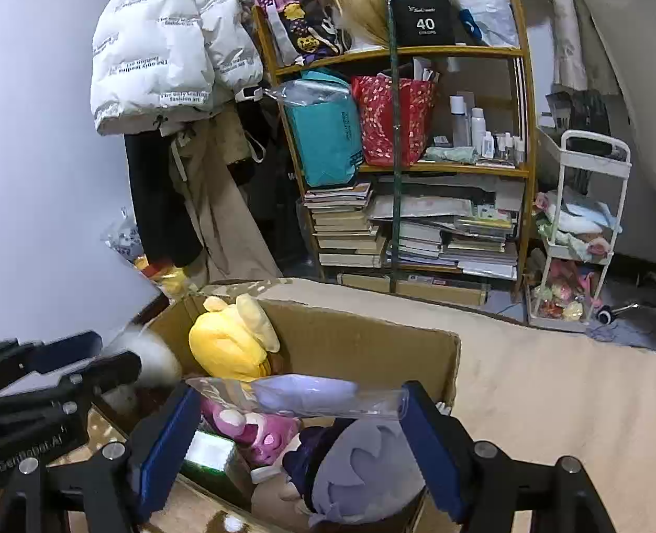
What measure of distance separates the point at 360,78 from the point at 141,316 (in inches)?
44.49

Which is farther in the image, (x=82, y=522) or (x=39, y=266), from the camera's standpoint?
(x=39, y=266)

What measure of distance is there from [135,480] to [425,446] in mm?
80

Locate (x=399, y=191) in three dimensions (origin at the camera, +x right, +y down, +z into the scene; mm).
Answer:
(180, -188, 783)

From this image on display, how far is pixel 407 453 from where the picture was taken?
0.115m

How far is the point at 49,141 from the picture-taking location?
695 millimetres

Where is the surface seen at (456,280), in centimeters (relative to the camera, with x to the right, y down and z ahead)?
(41.4, 3.9, 98.5)

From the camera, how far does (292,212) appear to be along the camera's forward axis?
108.6 cm

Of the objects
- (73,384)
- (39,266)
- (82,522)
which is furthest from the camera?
(39,266)

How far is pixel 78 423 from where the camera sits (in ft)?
0.301

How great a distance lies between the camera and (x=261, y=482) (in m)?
0.195

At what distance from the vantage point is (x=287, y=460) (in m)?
0.178

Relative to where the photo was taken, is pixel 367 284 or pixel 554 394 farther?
pixel 367 284

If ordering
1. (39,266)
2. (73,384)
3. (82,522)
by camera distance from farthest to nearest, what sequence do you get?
(39,266), (82,522), (73,384)

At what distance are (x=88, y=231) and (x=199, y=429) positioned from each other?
3.317ft

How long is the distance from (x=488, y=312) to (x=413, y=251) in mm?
305

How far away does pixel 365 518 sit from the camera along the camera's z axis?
0.106 m

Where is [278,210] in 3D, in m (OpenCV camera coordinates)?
(-0.166, -0.192, 1.088)

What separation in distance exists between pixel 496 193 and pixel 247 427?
0.908m

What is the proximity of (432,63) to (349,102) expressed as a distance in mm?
256

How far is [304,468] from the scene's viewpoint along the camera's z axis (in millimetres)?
150

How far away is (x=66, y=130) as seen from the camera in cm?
74.0

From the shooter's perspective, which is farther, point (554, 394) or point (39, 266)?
point (39, 266)
